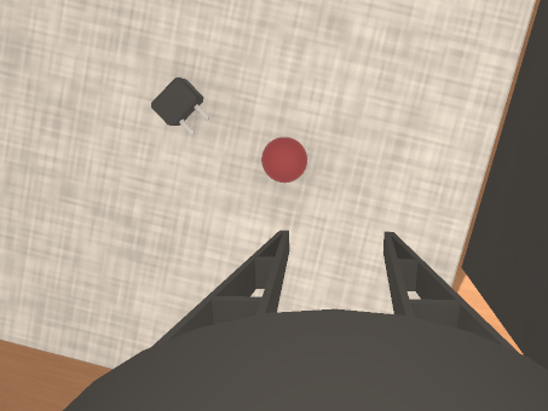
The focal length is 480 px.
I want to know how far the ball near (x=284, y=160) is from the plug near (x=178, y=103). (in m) 0.11 m
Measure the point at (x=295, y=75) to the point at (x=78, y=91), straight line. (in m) 0.20 m
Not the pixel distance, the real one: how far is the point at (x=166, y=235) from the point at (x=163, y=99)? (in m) 0.13 m
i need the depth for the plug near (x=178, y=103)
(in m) 0.42 m
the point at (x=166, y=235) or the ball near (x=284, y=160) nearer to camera the ball near (x=284, y=160)
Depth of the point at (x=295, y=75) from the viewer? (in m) 0.42 m
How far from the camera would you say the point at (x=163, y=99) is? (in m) 0.42 m
